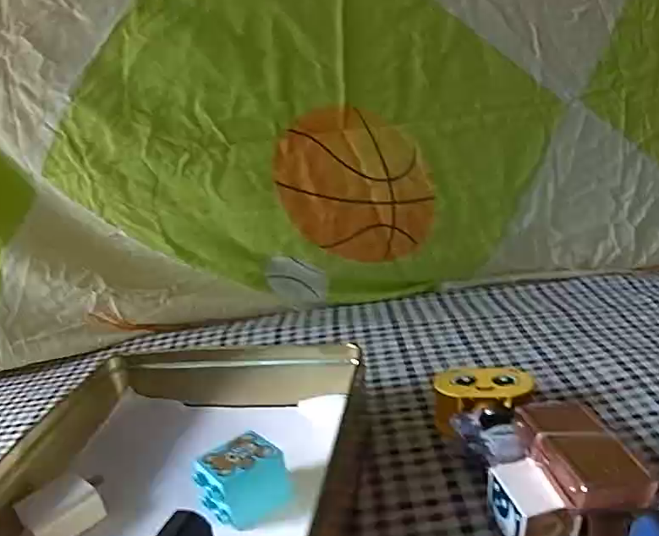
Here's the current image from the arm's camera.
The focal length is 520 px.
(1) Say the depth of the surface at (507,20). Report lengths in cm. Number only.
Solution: 46.8
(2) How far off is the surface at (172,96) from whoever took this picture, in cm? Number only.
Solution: 45.1
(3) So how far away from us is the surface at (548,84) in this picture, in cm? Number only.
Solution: 48.7
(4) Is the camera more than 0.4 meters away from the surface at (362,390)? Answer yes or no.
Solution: No.
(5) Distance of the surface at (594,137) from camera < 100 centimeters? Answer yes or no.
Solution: Yes.
